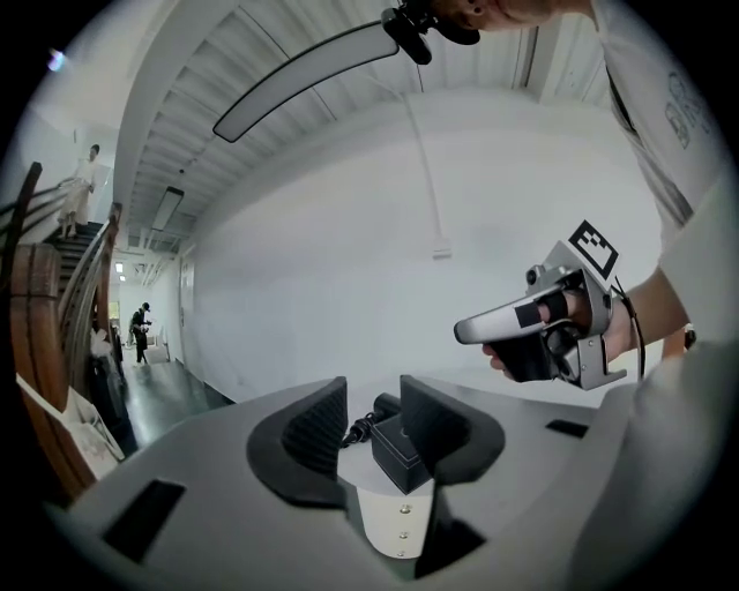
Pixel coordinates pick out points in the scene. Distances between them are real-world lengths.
- spatial distance point (363, 365) to point (314, 152): 1.560 m
- spatial distance point (260, 312) to point (321, 305): 0.615 m
- spatial distance point (211, 245) to point (393, 337): 2.344 m
- depth at point (211, 245): 1.658 m
- depth of point (363, 365): 0.925 m
- deeper object, point (260, 312) vs point (321, 305): point (260, 312)
- camera-nearest of point (314, 152) and point (251, 212): point (314, 152)
- point (393, 337) camera range: 0.872 m
